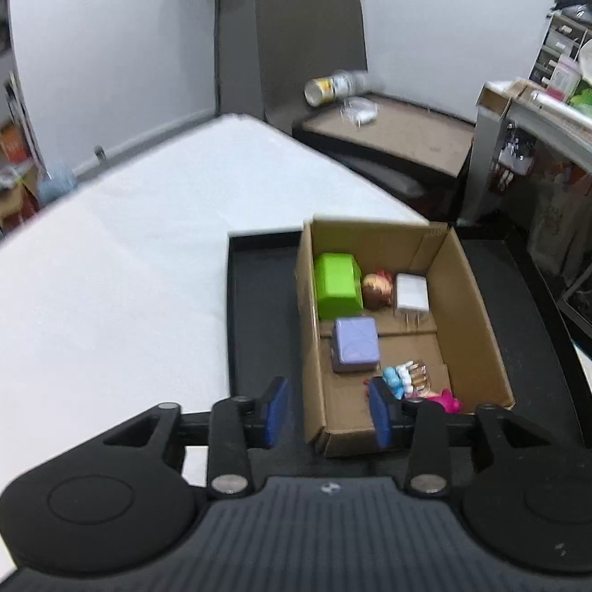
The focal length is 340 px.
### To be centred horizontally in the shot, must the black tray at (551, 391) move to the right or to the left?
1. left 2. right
1.

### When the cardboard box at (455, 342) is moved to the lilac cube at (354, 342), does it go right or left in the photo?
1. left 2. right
1.

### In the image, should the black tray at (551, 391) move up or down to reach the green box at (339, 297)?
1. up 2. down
1.

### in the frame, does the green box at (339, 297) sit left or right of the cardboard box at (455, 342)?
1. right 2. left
2.

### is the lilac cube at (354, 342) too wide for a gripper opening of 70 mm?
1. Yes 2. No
2.

